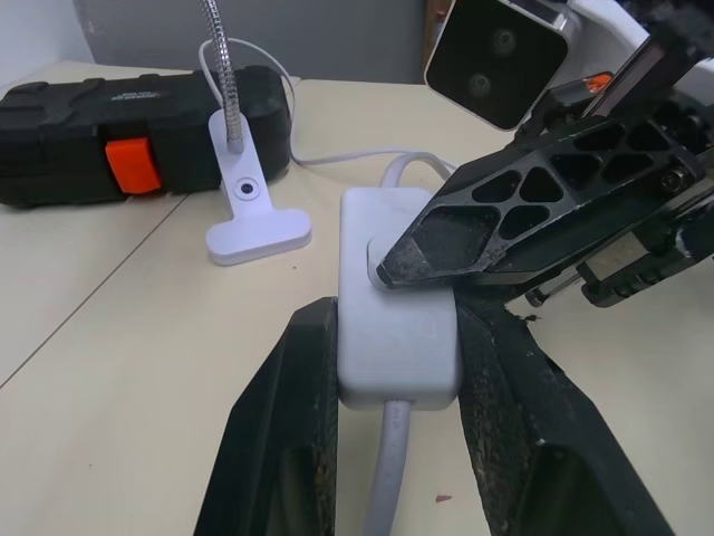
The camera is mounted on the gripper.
### the depth at the point at (180, 141)? Report lengths in inches.
13.1 in

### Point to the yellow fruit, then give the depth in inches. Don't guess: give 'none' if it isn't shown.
none

### Find the switch and give the pixel. Don't guess: give 'none' if it isn't shown.
(396, 309)

### Find the distance between the point at (695, 32) and the point at (484, 331). Report lengths in inches.
3.2 in

